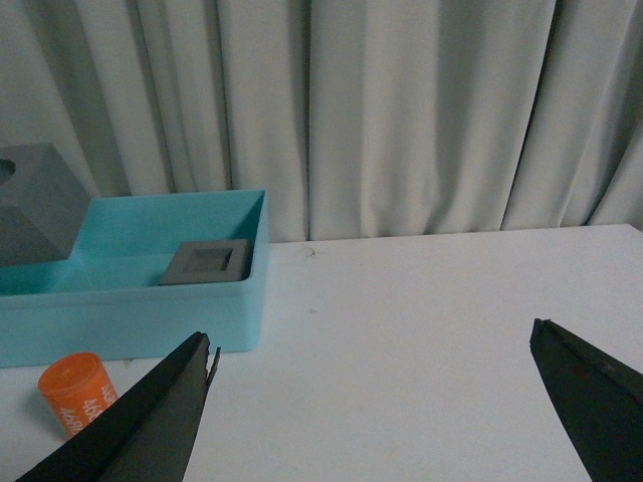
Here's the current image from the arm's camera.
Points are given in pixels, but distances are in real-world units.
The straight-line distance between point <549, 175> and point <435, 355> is 0.363 m.
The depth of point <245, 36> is 0.485 m.
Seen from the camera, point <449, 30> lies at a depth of 0.507 m.
